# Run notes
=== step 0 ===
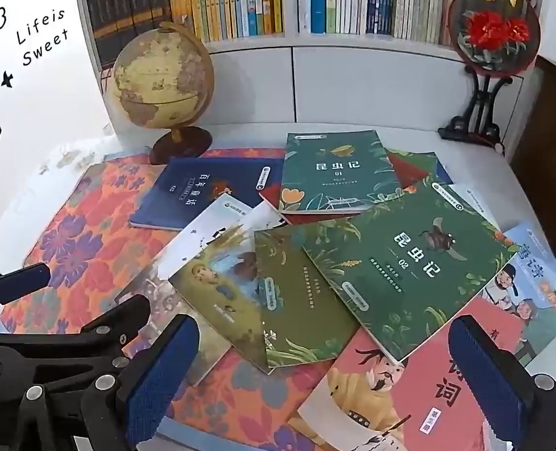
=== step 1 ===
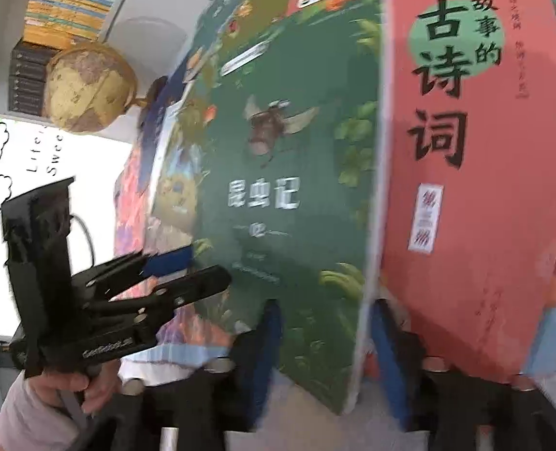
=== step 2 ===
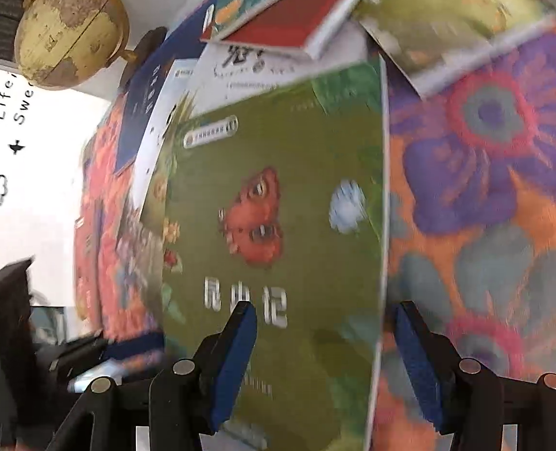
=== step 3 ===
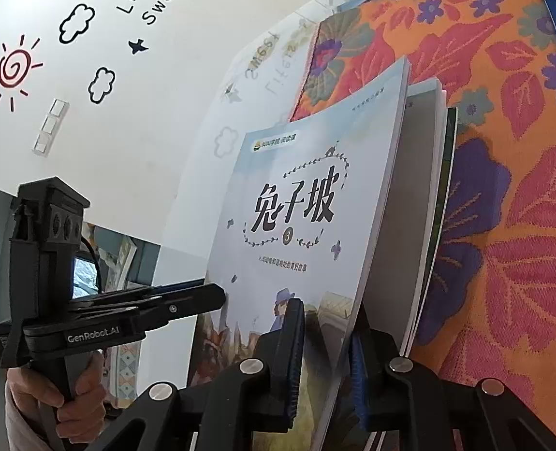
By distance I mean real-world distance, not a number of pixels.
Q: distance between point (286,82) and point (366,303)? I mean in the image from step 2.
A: I get 0.13 m.
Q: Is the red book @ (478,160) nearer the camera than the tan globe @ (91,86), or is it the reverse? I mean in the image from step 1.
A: Looks like the red book.
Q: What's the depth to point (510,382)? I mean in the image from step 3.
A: It's about 0.08 m away.
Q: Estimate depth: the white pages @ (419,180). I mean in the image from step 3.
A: I'd estimate 0.12 m.
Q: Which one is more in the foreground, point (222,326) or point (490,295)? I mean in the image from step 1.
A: point (490,295)
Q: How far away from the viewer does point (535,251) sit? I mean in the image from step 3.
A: Somewhere near 0.09 m.
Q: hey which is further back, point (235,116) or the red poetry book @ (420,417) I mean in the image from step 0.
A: Point (235,116), I'd say.
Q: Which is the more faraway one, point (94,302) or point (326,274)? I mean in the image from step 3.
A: That would be point (94,302).
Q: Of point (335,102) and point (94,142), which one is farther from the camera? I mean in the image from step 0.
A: Looks like point (94,142).
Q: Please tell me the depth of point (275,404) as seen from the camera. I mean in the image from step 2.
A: 0.15 m from the camera.
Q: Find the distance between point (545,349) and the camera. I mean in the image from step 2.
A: About 0.07 m from the camera.
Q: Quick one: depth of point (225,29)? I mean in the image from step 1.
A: 0.26 m from the camera.
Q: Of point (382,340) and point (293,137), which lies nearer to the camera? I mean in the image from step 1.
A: Point (382,340) is closest.
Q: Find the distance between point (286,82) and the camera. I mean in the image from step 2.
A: It's 0.17 m away.
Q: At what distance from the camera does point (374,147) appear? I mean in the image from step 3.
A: It's about 0.12 m away.
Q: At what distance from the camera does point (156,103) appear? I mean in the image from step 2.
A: It's 0.29 m away.
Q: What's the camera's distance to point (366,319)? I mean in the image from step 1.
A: Roughly 0.12 m.
